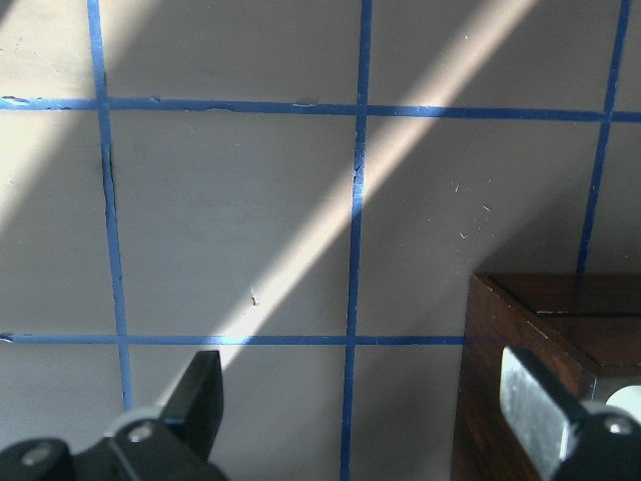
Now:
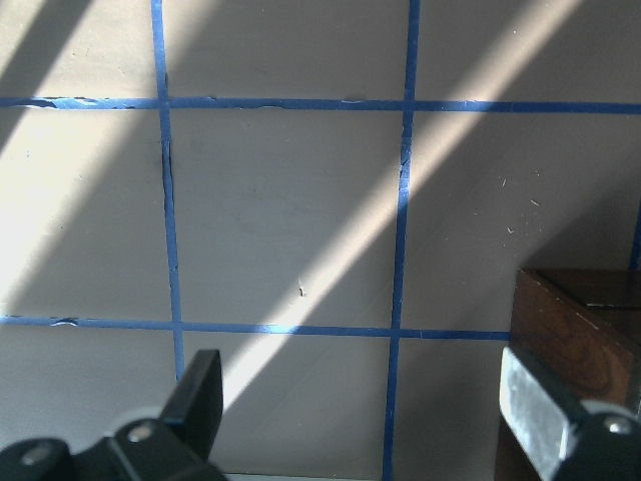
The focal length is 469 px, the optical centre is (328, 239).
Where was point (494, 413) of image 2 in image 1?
[448, 418]
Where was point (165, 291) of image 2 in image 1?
[109, 302]
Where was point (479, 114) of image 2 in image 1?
[432, 120]
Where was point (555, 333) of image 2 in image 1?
[507, 339]
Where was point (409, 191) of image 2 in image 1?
[363, 197]
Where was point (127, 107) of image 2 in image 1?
[62, 108]
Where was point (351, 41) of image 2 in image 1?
[301, 43]
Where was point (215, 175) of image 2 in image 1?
[160, 181]
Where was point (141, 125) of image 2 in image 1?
[78, 127]
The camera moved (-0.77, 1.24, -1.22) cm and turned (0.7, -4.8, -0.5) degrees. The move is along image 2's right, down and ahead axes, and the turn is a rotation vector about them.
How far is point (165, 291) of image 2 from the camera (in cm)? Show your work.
Match in image 1: (109, 302)
Lens distortion: small
Corrected for the turn = (109, 302) rotated by (-0.7, 4.8, 0.5) degrees = (154, 304)
Parallax in y = 304 - 291 = 13 px
Pixels from centre = 304 - 239 = 65 px
Depth = (focal length · move down - pixels from centre · move ahead) / parallax = (469 · 1.24 - 65 · (-1.22)) / 13 = (581.56 - (-79.3)) / 13 = 660.86 / 13 = 50.8 cm
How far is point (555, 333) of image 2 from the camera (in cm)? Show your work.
Match in image 1: (507, 339)
Lens distortion: small
Corrected for the turn = (507, 339) rotated by (-0.7, 4.8, 0.5) degrees = (553, 351)
Parallax in y = 351 - 333 = 18 px
Pixels from centre = 351 - 239 = 112 px
Depth = (focal length · move down - pixels from centre · move ahead) / parallax = (469 · 1.24 - 112 · (-1.22)) / 18 = (581.56 - (-136.64)) / 18 = 718.2 / 18 = 39.9 cm
